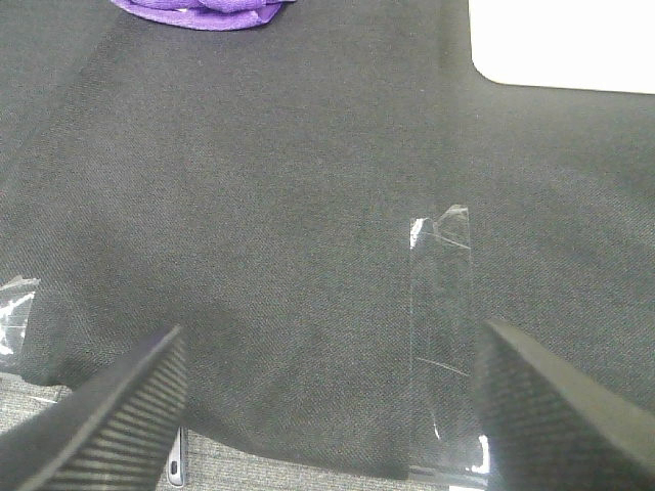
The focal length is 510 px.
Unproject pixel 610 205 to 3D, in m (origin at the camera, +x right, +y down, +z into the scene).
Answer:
(0.219, -0.018, 0.400)

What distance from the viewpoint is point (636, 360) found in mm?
333

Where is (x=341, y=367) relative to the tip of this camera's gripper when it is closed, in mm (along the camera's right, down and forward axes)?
(9, 59, 210)

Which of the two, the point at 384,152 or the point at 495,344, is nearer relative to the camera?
the point at 495,344

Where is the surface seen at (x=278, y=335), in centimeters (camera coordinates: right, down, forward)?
(-3.3, 7.2, 34.2)

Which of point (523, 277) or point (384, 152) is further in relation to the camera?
point (384, 152)

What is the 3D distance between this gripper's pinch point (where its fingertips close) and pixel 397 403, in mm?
216

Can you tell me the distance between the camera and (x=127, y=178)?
417 mm

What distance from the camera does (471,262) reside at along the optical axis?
372 millimetres

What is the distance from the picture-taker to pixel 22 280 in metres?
0.365

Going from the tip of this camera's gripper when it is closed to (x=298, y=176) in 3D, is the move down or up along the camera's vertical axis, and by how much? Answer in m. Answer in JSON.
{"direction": "up", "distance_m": 0.073}

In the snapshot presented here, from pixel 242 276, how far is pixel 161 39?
288 mm

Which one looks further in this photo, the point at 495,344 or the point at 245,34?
the point at 245,34

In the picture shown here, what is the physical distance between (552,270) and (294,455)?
21.8cm

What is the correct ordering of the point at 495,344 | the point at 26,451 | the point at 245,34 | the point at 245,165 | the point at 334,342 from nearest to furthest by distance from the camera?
the point at 26,451 → the point at 495,344 → the point at 334,342 → the point at 245,165 → the point at 245,34

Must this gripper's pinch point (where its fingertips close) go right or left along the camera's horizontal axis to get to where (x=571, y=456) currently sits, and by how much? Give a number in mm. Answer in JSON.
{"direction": "right", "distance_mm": 38}

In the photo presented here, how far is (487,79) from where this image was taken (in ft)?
1.570

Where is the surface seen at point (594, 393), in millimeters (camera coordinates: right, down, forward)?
(44, 27, 86)

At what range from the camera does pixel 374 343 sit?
1.112ft

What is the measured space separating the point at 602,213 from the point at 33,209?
1.435 ft

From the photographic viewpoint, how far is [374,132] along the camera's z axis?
443mm

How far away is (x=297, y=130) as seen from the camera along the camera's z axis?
0.446m

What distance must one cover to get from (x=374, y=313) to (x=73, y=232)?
0.232 m

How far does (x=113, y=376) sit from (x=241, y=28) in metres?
0.492

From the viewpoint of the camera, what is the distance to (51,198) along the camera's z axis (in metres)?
0.405

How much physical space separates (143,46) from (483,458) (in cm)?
46.4

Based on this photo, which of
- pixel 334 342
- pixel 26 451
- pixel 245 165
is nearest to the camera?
pixel 26 451
